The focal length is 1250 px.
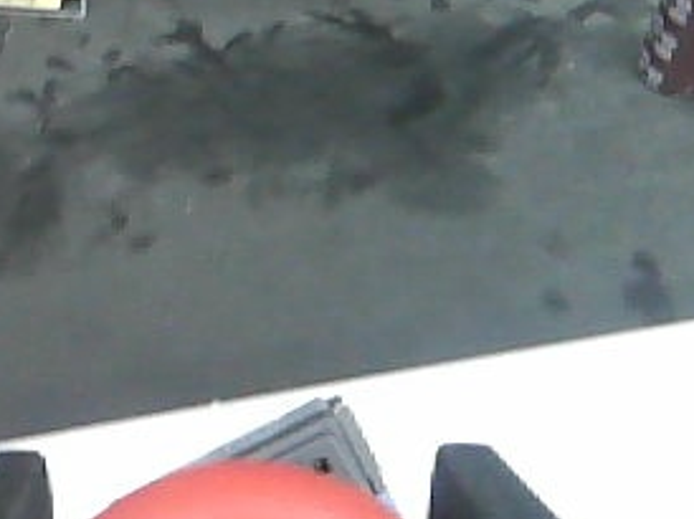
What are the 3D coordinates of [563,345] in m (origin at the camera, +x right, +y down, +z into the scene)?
(0.060, 0.024, 0.357)

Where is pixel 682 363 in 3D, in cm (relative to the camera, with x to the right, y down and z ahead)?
(9.2, 2.8, 35.6)

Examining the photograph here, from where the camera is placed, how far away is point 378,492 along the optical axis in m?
0.240

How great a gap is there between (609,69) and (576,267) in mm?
107

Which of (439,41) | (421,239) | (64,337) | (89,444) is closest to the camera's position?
(89,444)

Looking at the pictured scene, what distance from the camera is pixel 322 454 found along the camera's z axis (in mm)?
259

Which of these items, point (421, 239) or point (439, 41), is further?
point (439, 41)

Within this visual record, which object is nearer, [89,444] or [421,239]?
[89,444]

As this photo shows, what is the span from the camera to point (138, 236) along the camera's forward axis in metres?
0.392

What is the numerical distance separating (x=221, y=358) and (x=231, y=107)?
0.368 ft

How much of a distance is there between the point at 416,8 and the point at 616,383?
202mm

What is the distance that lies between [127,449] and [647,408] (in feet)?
0.455

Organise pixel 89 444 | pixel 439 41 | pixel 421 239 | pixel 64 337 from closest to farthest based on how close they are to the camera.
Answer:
pixel 89 444 < pixel 64 337 < pixel 421 239 < pixel 439 41

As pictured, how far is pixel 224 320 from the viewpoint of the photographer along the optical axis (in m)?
0.373

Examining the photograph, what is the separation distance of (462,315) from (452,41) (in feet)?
0.451

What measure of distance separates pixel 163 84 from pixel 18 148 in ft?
0.196

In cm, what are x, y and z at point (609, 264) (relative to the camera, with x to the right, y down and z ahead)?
(8.3, 0.1, 40.9)

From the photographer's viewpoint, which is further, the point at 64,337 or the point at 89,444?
the point at 64,337

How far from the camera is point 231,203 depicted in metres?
0.407

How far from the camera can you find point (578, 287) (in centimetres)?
40.1

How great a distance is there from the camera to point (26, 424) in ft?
1.112

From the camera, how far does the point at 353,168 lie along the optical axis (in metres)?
0.426

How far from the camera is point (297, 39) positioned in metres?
0.470
